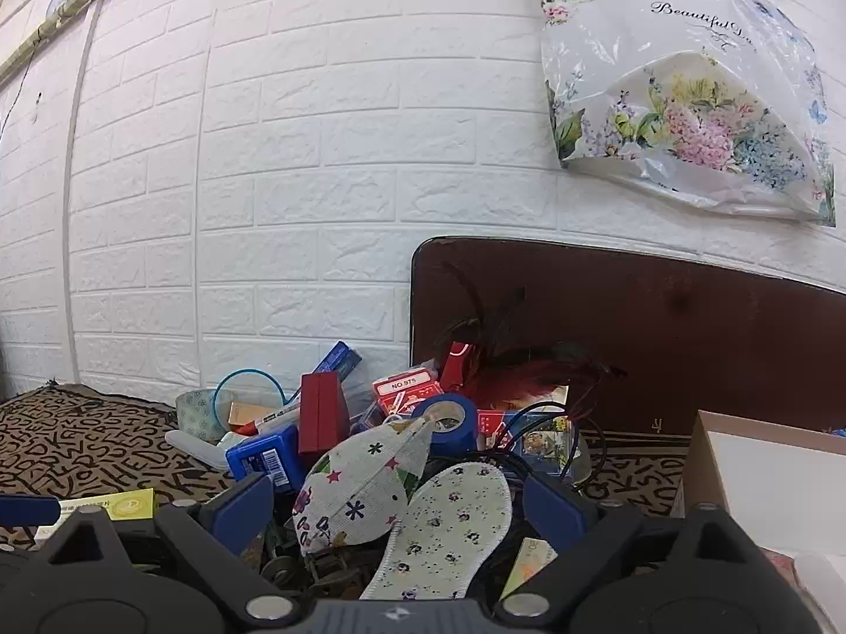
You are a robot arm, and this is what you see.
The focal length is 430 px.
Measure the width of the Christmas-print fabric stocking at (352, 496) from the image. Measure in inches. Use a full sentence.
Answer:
Side to side, the width of the Christmas-print fabric stocking at (352, 496) is about 3.3 inches.
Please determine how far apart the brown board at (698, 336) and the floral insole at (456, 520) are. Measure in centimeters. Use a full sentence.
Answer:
Between the brown board at (698, 336) and the floral insole at (456, 520), the distance is 40.3 centimeters.
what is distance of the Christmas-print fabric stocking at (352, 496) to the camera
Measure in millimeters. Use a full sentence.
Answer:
The camera is separated from the Christmas-print fabric stocking at (352, 496) by 238 millimeters.
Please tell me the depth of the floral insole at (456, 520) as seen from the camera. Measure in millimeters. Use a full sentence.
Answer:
The floral insole at (456, 520) lies at roughly 282 millimeters from the camera.
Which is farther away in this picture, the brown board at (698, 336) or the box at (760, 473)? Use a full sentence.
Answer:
In terms of distance to the camera, between the brown board at (698, 336) and the box at (760, 473) the larger belongs to the brown board.
